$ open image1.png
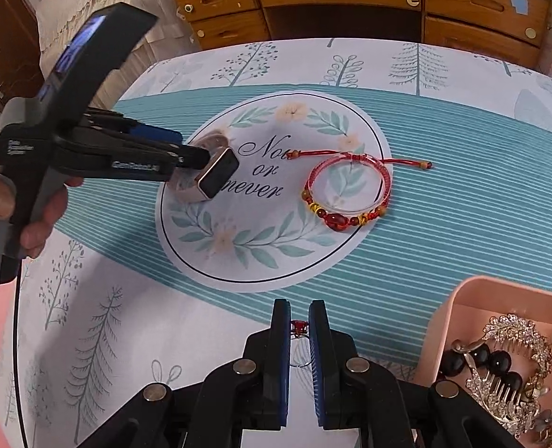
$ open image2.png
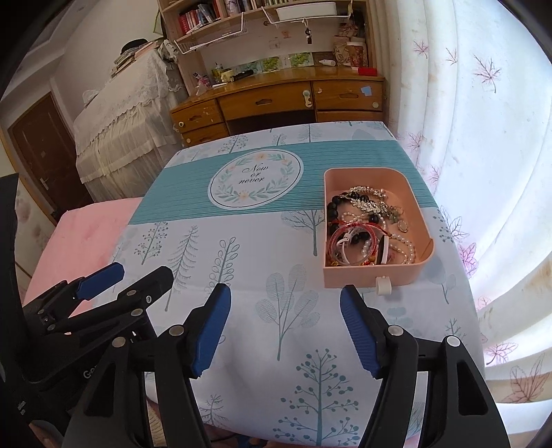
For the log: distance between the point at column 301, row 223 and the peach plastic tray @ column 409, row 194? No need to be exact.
170 mm
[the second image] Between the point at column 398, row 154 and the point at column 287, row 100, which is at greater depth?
The point at column 287, row 100
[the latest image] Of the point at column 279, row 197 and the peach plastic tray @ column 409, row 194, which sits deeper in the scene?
The point at column 279, row 197
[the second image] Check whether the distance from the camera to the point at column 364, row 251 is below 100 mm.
No
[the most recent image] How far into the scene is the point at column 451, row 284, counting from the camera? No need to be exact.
208 mm
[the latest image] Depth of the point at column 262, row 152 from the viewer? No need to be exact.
482 mm
